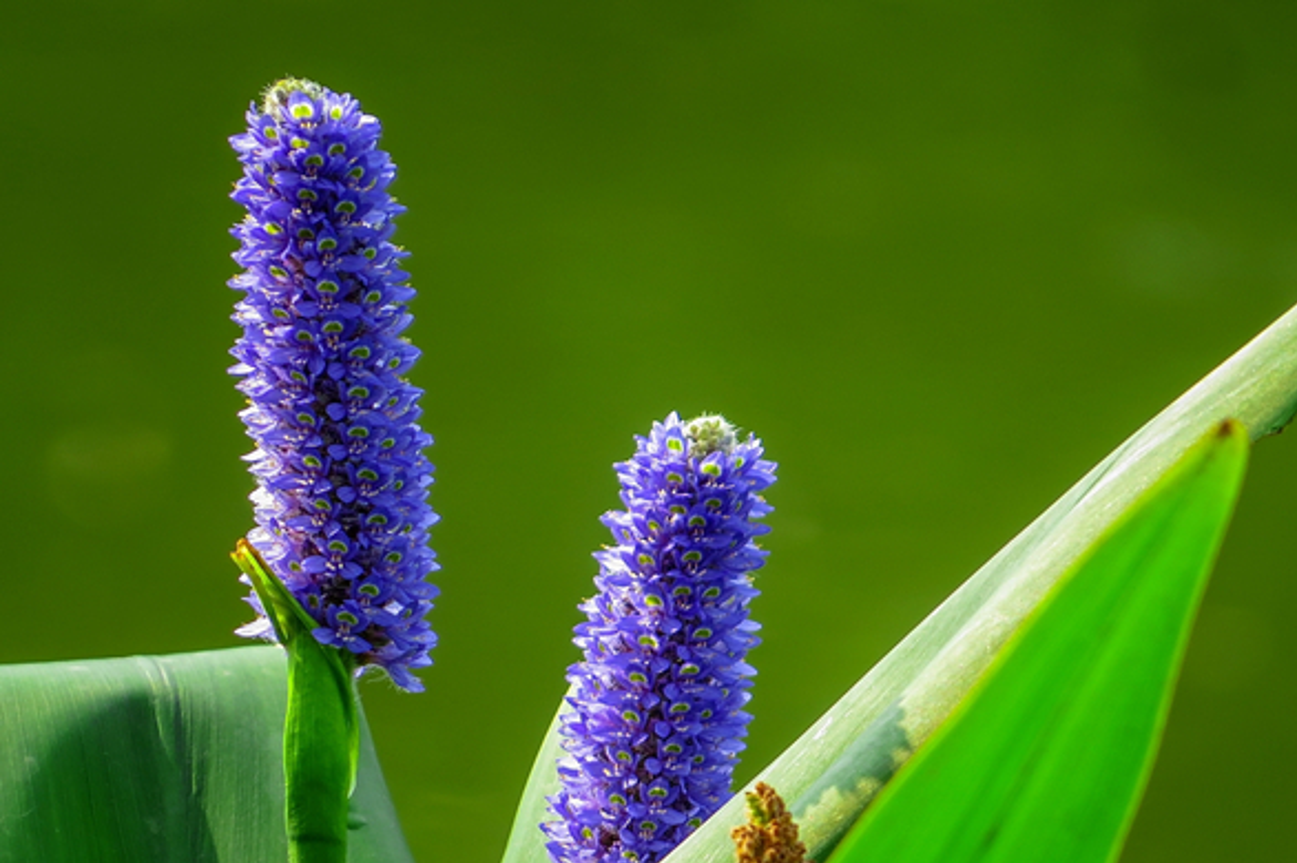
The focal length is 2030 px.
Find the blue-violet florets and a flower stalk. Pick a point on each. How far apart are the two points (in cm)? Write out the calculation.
Blue-violet florets: pixel (333, 377), depth ~ 36.9 cm
Flower stalk: pixel (662, 658), depth ~ 36.1 cm
Offset across the image ~ 7.9 cm
Depth offset = 36.9 - 36.1 = 0.8 cm
Distance = sqrt(offset across the image**2 + depth offset**2) = sqrt(7.9**2 + 0.8**2) = 7.9 cm
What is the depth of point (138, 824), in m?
0.489
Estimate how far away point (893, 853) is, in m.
0.215
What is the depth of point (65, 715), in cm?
48.3
